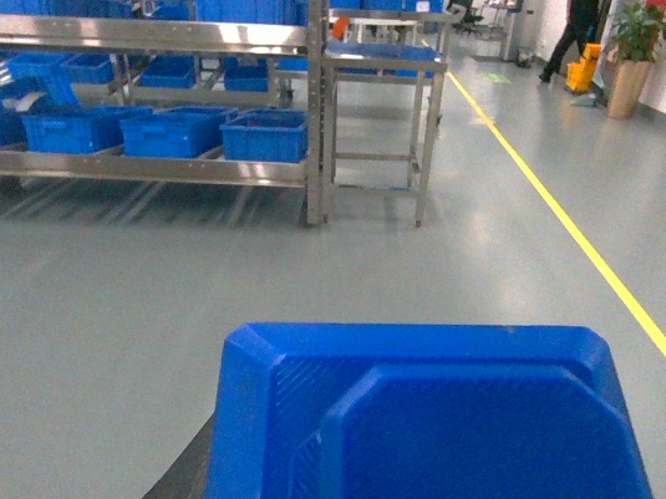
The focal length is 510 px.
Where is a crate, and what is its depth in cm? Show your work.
Position in the image: (270, 139)
Edges: (223, 136), (306, 136)
Size in the image = 306 - 223 = 83 px
Physical size ≈ 36.1 cm
Distance = focal length × physical size / size in the image = 510 × 36.1 / 83 = 221.8 cm
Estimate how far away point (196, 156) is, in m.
2.289
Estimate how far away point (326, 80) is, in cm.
217.2
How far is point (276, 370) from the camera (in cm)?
6.6
